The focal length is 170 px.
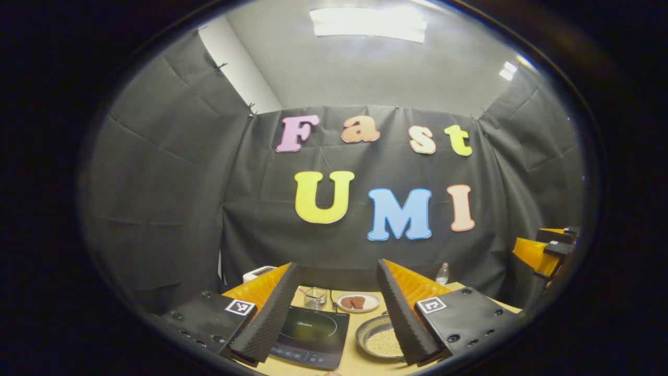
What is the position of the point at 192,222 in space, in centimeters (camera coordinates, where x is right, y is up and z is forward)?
(-80.7, -20.8, 68.6)

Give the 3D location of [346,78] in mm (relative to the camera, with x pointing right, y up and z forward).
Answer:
(235, 2347, 2416)

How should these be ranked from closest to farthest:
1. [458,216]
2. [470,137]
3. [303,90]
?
[458,216] < [470,137] < [303,90]

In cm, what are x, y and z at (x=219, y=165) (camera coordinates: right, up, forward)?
(-81.2, 20.2, 97.6)

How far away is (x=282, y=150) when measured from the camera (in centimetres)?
117.2

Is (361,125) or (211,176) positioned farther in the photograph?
(361,125)

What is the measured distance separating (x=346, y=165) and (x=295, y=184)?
353 millimetres

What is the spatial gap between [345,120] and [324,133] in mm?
221

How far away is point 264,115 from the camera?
1410 millimetres

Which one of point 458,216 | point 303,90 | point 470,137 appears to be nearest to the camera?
point 458,216

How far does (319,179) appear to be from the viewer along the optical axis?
40.69 inches

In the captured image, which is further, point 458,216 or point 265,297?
point 458,216

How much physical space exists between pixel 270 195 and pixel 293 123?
728mm

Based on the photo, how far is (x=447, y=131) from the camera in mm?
1076

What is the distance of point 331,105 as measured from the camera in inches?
53.85

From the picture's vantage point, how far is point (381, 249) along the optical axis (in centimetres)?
86.8

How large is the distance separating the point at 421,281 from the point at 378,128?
4.109ft

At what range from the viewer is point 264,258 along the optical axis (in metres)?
0.92

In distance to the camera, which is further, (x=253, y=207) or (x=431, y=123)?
(x=431, y=123)

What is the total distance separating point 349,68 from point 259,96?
5.545 ft

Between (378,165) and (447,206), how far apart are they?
0.55 m

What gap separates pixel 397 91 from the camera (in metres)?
2.45

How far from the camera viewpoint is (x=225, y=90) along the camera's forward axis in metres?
0.95
